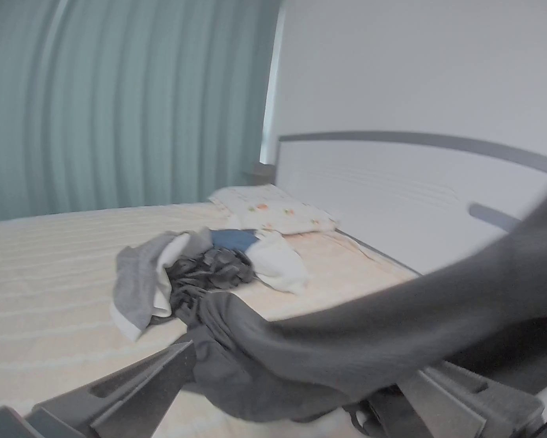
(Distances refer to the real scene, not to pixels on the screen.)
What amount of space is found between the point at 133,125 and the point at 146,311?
1.42 m

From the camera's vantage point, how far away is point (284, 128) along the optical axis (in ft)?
4.42

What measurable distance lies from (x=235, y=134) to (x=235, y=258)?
137.6 centimetres

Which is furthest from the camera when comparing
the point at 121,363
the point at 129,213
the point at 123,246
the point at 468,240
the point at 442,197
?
the point at 129,213

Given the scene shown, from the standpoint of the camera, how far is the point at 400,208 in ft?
2.02

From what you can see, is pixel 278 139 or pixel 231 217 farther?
pixel 278 139

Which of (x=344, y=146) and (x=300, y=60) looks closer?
(x=344, y=146)

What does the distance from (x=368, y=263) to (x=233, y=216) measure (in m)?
0.59

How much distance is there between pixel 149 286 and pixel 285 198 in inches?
32.91

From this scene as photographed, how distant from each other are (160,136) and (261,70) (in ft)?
3.05

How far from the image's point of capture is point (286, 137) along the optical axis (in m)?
1.28

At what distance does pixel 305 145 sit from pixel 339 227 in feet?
1.68

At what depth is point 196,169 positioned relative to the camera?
4.959 feet

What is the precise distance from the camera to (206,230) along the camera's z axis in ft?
1.60

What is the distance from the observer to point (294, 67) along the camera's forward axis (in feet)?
3.98

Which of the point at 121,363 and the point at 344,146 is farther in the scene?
the point at 344,146

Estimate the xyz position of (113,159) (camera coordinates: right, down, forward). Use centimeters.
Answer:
(-110.6, -44.0, 121.0)

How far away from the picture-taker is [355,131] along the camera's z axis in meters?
0.79

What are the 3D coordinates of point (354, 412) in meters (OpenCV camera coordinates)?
(0.103, 0.248, 0.181)

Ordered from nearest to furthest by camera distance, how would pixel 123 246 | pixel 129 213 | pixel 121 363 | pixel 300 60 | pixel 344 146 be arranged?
pixel 121 363 → pixel 123 246 → pixel 344 146 → pixel 129 213 → pixel 300 60

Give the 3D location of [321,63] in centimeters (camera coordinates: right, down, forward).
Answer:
(24.7, -86.4, 97.7)

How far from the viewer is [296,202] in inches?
36.60

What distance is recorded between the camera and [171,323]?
0.33m
